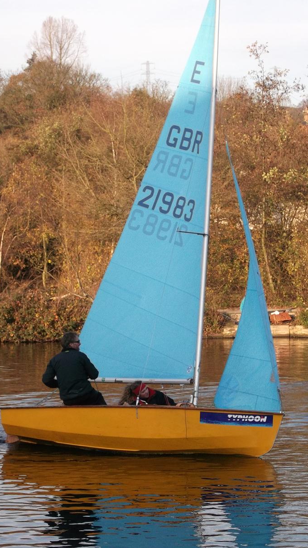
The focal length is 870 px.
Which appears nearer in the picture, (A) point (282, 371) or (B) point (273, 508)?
(B) point (273, 508)

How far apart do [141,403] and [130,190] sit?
21.7 meters

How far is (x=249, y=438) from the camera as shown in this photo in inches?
472

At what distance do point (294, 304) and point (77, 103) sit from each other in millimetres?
21785

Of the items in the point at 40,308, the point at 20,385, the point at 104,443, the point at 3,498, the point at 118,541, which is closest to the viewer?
the point at 118,541

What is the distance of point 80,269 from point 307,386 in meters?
16.3

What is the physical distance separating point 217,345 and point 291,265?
5744mm

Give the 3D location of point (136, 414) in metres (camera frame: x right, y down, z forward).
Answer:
(-0.24, 1.90, 11.82)

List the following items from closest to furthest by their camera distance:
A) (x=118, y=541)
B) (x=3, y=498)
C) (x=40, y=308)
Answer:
(x=118, y=541)
(x=3, y=498)
(x=40, y=308)

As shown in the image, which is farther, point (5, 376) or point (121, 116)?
point (121, 116)

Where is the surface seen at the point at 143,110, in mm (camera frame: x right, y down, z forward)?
(-435, -6687, 35907)

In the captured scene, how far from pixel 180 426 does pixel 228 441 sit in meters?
0.73

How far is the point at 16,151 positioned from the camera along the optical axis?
143 ft

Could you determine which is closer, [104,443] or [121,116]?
[104,443]

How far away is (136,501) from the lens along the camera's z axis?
1010cm

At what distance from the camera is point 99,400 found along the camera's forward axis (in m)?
12.5

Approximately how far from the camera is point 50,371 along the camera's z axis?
40.2 feet

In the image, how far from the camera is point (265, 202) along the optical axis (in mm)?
36017

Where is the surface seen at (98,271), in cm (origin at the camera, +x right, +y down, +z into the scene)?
(-212, -10, 3342)

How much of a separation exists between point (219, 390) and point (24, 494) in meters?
3.23

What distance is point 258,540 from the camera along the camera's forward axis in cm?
848

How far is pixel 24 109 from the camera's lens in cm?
5323

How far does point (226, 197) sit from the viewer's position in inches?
1320
